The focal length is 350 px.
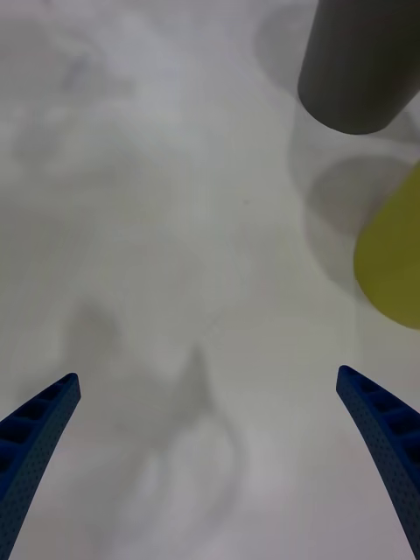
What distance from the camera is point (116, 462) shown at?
33.0 cm

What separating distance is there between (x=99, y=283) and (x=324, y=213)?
29.6cm

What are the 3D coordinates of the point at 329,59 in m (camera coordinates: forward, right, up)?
(0.422, 0.153, 0.277)

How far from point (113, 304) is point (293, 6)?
0.582 meters

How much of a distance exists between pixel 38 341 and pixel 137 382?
0.375 ft

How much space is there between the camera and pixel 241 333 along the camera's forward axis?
386 millimetres

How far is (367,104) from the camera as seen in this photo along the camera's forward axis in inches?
17.39

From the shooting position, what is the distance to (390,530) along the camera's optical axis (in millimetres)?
337

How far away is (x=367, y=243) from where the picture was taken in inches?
15.73

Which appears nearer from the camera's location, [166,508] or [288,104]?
[166,508]

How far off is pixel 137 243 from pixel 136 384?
0.527ft

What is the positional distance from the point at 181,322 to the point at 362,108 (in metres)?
0.367

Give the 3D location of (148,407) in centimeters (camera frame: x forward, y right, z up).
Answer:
(34.9, -5.9, -12.7)

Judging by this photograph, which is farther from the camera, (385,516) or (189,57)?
(189,57)

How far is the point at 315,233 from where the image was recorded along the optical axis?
0.438 meters

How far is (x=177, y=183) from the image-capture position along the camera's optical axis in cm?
44.1

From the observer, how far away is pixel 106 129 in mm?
460

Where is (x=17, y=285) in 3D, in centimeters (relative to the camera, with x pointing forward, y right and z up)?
(37.9, -20.9, -0.3)

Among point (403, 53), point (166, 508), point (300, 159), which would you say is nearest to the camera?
point (166, 508)

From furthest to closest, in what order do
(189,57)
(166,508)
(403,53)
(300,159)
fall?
(189,57) → (300,159) → (403,53) → (166,508)

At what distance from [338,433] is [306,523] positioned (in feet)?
0.299

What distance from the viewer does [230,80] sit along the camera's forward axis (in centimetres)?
50.9

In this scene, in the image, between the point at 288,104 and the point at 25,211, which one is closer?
the point at 25,211
